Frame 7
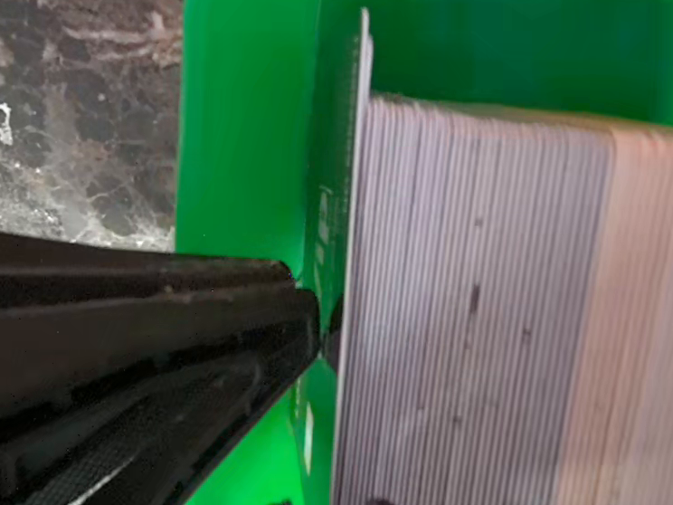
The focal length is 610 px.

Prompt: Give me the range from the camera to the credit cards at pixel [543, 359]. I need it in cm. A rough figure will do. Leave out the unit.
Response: 9

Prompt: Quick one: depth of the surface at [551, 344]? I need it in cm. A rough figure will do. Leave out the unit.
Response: 9

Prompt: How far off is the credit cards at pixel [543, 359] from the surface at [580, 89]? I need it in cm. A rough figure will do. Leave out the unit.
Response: 6

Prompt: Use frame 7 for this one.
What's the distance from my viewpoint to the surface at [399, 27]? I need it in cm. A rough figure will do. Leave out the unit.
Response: 13

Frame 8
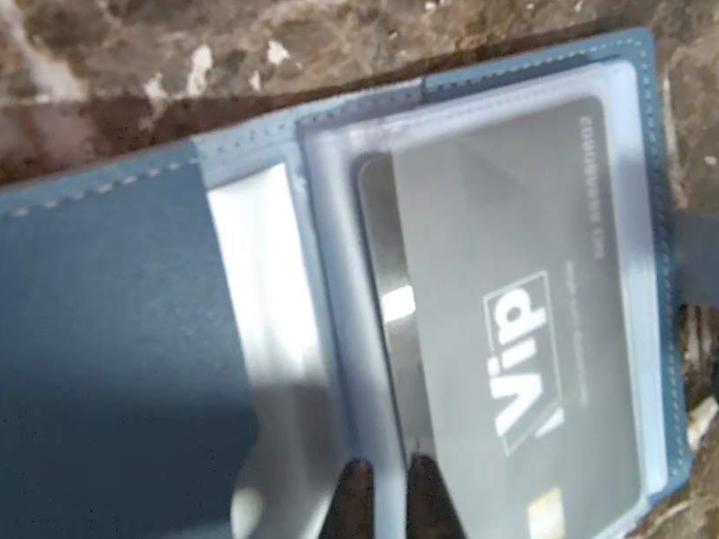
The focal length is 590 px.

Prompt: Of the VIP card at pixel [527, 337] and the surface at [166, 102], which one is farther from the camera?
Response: VIP card at pixel [527, 337]

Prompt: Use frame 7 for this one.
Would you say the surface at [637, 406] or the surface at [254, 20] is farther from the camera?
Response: surface at [254, 20]

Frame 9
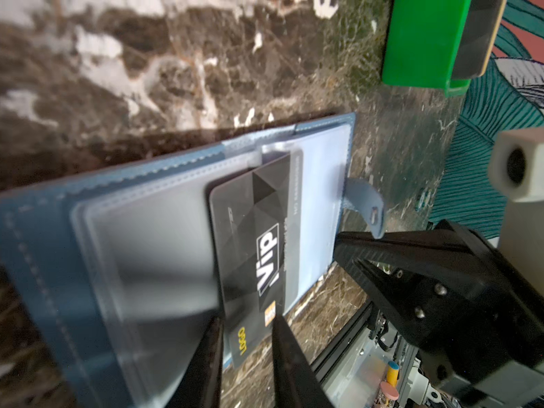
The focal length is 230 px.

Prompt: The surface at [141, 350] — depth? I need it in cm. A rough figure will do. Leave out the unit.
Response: 7

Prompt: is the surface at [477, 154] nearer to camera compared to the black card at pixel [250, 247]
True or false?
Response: false

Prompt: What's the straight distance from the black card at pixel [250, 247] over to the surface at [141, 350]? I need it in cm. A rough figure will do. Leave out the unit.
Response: 5

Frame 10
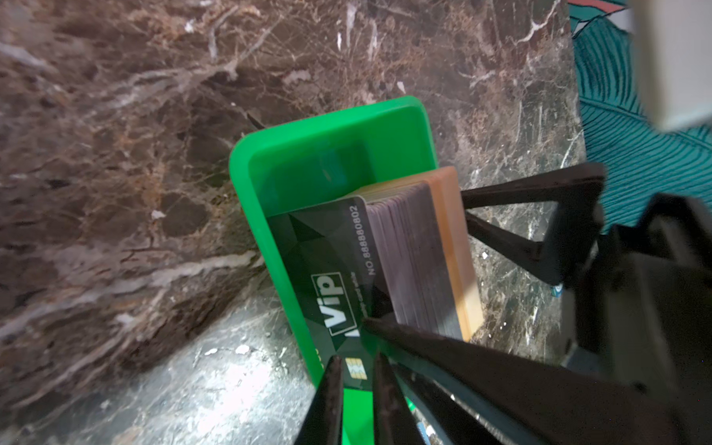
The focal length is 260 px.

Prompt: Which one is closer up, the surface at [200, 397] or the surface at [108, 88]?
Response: surface at [108, 88]

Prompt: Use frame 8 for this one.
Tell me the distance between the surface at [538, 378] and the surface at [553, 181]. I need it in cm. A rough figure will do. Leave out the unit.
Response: 4

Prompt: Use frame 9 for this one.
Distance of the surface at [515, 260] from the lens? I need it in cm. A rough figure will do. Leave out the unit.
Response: 16

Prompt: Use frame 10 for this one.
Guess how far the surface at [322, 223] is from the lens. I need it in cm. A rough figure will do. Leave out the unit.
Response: 11

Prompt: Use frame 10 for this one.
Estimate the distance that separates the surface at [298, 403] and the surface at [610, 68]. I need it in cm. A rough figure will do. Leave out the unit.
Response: 59

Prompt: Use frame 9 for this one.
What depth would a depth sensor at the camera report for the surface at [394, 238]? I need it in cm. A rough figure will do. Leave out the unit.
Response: 17

